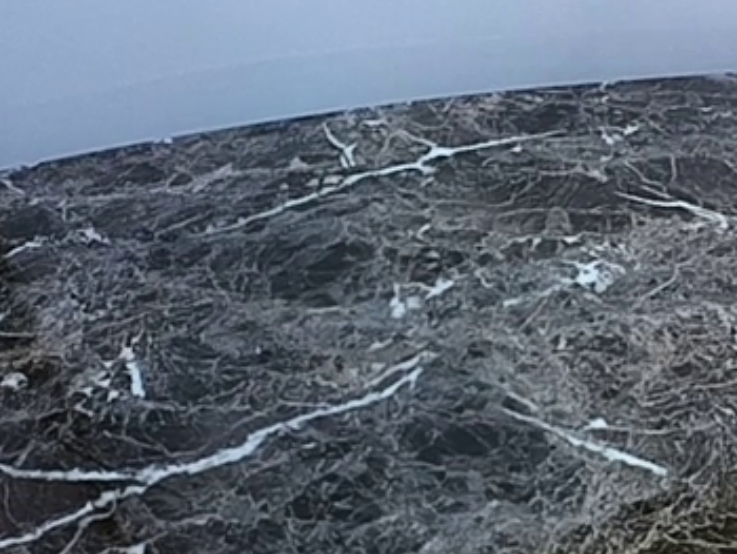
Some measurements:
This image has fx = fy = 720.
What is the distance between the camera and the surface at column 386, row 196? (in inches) 19.0 inches.
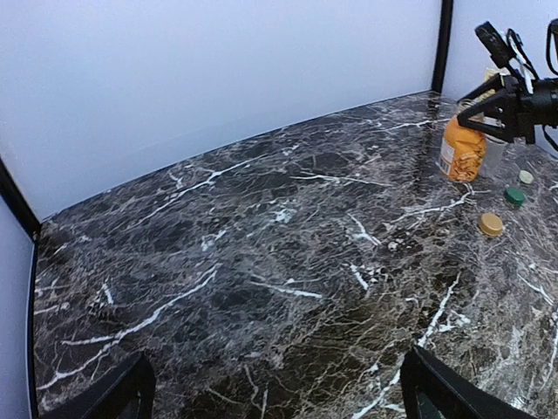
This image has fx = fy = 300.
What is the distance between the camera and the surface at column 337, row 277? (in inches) 13.5 inches.
